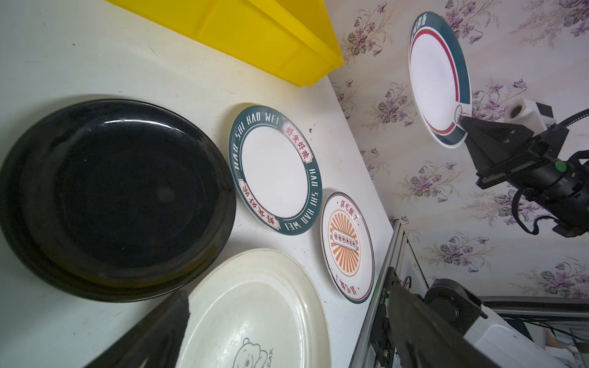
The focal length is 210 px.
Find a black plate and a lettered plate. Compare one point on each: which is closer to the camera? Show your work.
Black plate: at (117, 190), depth: about 15.9 cm
Lettered plate: at (275, 169), depth: about 30.2 cm
Depths: 15.9 < 30.2
Closer: black plate
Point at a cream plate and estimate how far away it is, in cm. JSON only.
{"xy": [258, 321], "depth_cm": 21.6}
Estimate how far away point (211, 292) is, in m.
0.182
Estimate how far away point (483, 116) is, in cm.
51.5
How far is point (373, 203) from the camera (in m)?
0.565
